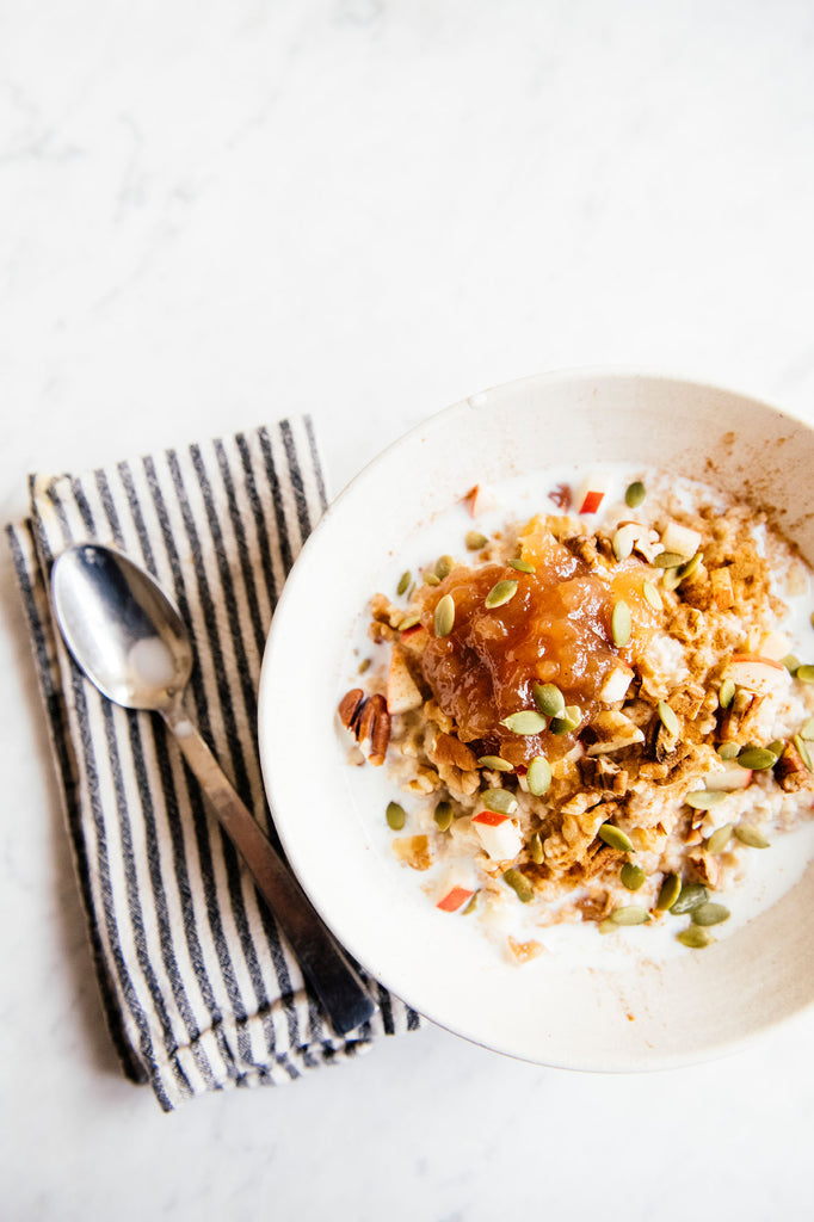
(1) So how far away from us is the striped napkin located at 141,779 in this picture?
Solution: 0.365 m.
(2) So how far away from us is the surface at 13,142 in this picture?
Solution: 0.385 m.
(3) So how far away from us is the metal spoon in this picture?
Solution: 0.364 m.
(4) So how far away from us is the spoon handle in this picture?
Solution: 0.352 m.
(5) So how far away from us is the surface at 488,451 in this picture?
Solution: 0.349 m.
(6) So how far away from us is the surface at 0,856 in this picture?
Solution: 0.375 m.
